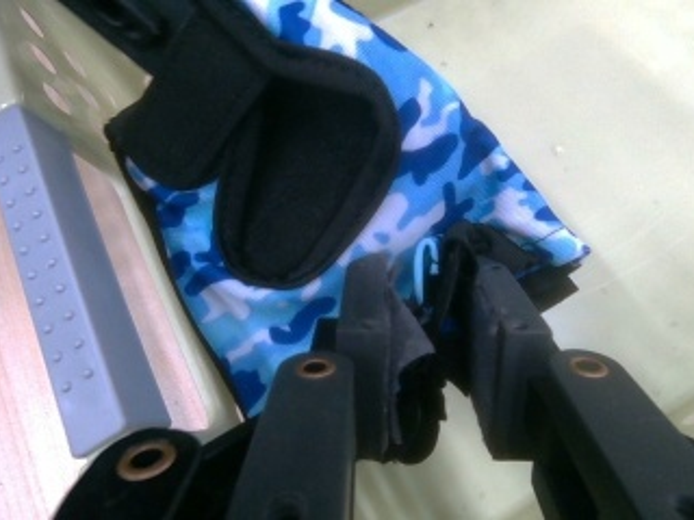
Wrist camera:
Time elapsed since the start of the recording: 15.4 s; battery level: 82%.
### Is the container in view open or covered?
Open.

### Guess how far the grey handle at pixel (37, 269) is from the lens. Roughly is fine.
The range from the camera to the grey handle at pixel (37, 269) is 9 centimetres.

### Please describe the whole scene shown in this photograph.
A black robotic gripper reaches from the bottom of the view towards a blue and white camouflage-patterned fabric item with black padded parts. The item lies in a pale cream plastic container, which has a grey-blue handle with raised dots at the left. A light, pinkish wood-like surface is visible beyond the container.

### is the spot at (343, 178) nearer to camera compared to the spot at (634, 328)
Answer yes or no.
Yes

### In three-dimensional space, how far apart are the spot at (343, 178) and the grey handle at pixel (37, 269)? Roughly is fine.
The spot at (343, 178) and the grey handle at pixel (37, 269) are 6 centimetres apart.

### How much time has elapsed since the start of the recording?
The elapsed time is 15.4 s.

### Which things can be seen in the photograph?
A camouflage-patterned fabric item with black padded parts, a pale plastic container with a grey-blue handle, and black gripper fingers are visible.

